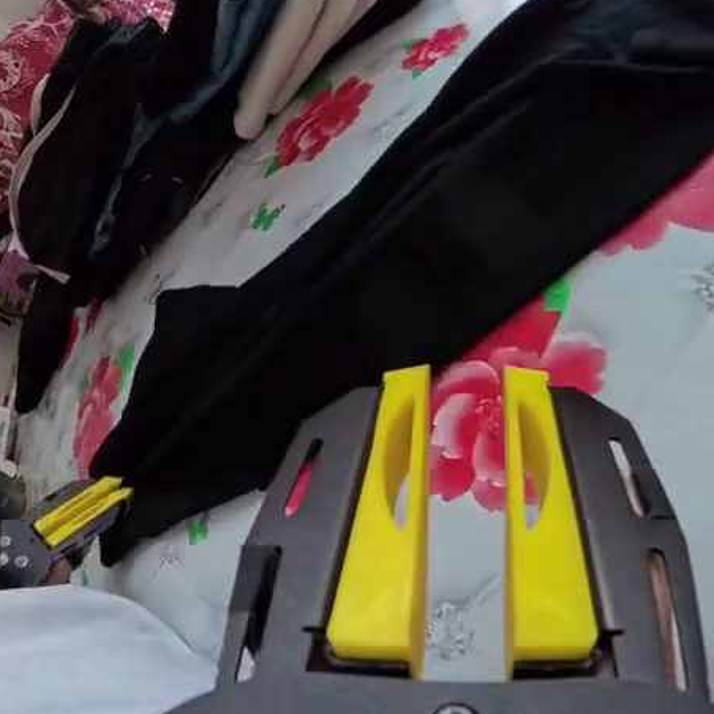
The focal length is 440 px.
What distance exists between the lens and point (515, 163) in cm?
26.9

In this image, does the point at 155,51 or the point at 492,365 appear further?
the point at 155,51

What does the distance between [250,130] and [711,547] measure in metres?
0.683

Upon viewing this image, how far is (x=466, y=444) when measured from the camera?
24.5 cm

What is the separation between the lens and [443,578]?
0.731 ft

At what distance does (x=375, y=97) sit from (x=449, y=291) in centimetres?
31.0

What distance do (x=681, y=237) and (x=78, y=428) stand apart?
87.0 centimetres

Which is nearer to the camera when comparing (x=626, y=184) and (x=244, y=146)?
(x=626, y=184)

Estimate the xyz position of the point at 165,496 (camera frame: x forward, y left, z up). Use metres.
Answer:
(0.406, 0.192, -0.132)

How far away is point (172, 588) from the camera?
0.382m

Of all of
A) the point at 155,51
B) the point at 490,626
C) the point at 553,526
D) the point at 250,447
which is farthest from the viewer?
the point at 155,51

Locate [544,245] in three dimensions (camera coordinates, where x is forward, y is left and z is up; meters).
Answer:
(0.248, -0.111, 0.069)

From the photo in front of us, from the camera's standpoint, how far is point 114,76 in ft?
1.686

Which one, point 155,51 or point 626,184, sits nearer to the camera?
point 626,184

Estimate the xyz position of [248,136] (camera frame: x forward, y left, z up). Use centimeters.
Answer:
(59.9, 16.5, 31.5)

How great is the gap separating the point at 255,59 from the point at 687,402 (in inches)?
24.64

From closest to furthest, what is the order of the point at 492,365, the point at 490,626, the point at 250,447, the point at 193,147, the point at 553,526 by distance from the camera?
the point at 553,526 → the point at 490,626 → the point at 492,365 → the point at 250,447 → the point at 193,147

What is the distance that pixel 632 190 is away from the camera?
224mm

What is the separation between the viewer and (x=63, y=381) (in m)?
0.858

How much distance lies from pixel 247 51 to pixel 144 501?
55.0cm

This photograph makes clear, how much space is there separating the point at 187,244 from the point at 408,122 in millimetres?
375

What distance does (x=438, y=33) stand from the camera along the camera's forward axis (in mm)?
430

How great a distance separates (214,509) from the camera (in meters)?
0.373
